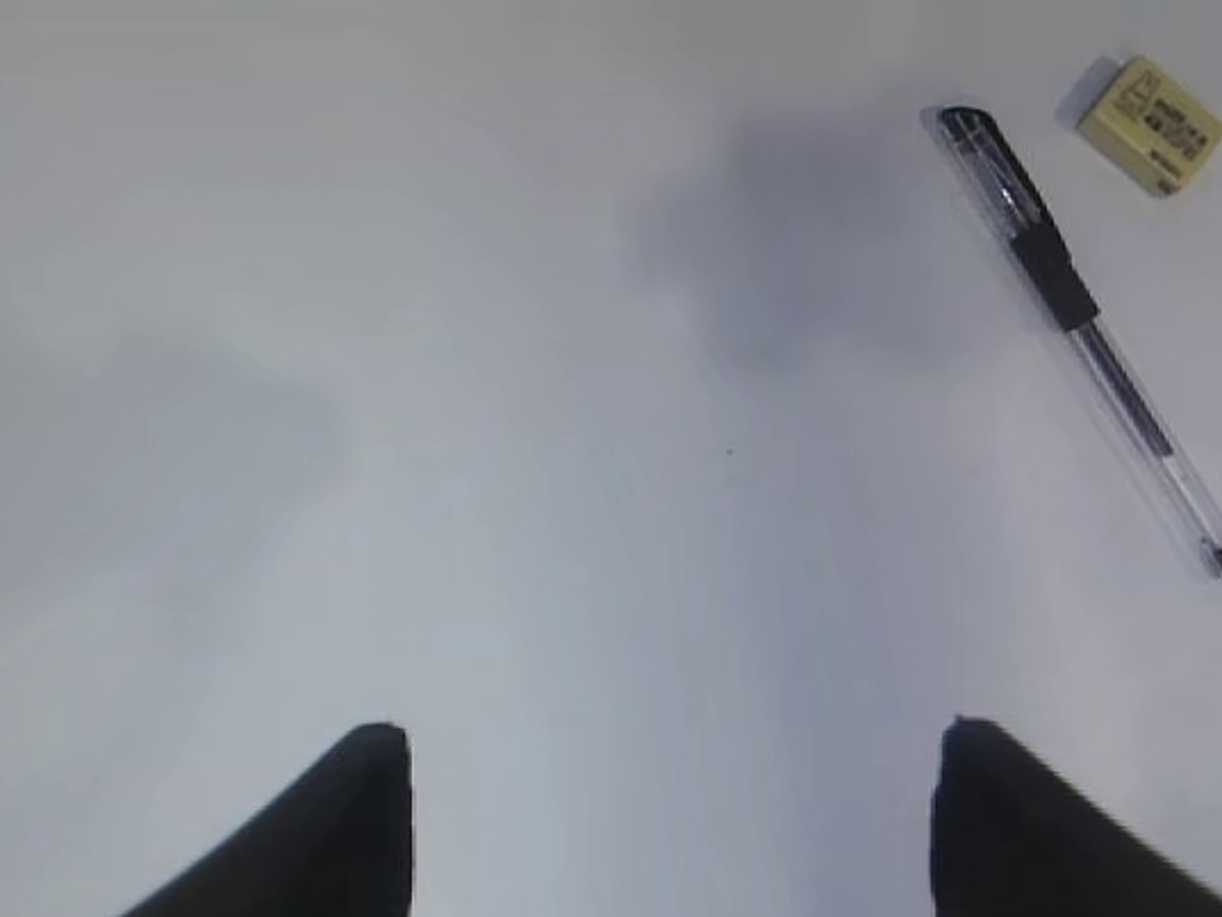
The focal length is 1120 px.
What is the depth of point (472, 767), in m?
0.299
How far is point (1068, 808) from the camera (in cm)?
9.7
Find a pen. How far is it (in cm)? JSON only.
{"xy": [1009, 199], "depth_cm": 30.2}
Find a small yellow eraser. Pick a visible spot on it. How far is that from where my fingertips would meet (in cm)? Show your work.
Where the fingertips would meet: pixel (674, 804), depth ≈ 12.0 cm
Small yellow eraser: pixel (1150, 126), depth ≈ 30.0 cm
Forward = object depth - fingertip depth = 30.0 - 12.0 = 18.0 cm
Right of the fingertips ≈ 13.0 cm
Down from the fingertips ≈ -13.3 cm
Total distance = sqrt(forward^2 + right^2 + down^2) = sqrt(18.0^2 + 13.0^2 + (-13.3)^2) = 25.9 cm
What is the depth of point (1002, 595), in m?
0.309
